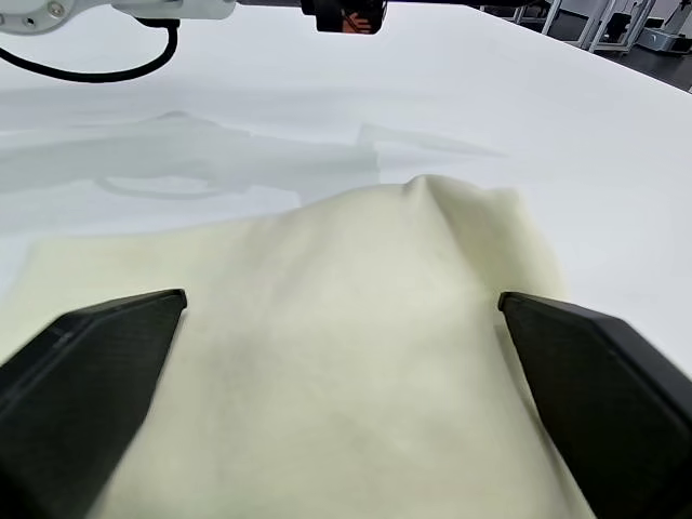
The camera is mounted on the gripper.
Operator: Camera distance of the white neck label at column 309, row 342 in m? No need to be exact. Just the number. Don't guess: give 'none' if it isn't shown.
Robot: none
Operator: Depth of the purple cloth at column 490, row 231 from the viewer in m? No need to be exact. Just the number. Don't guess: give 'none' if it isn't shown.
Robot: none
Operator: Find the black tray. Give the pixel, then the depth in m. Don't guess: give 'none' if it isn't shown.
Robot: none
